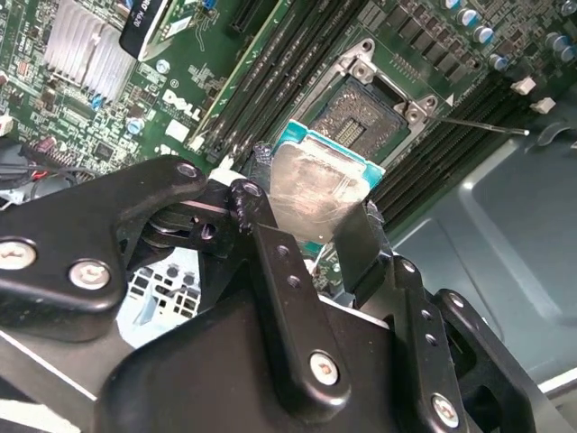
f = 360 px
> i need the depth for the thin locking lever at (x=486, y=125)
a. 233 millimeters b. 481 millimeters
a.
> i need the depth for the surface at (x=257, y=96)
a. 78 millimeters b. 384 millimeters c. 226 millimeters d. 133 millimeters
c.
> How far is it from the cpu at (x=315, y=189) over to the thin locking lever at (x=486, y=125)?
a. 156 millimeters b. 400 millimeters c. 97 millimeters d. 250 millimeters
a.
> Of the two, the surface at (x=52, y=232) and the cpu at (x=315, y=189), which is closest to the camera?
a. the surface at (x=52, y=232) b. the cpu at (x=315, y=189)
a.
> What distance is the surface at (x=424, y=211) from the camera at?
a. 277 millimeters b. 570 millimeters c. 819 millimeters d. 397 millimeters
a.
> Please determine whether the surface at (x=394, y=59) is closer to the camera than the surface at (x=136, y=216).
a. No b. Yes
a.
